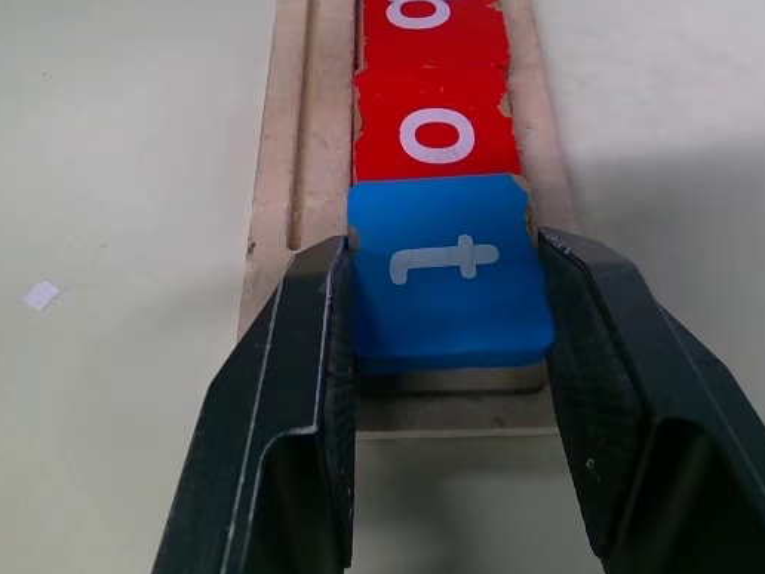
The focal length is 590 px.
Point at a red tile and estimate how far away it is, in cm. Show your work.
Pixel: (433, 120)
Edges: (361, 125), (511, 119)
Size in the image = √((511 - 361)² + (125 - 119)²) = 150 px
Real size ≈ 2.8 cm
Depth = focal length · real size / size in the image = 590 · 2.8 / 150 = 11.0 cm
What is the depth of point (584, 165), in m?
0.121
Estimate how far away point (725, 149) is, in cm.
12.3
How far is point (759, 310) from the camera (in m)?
0.105
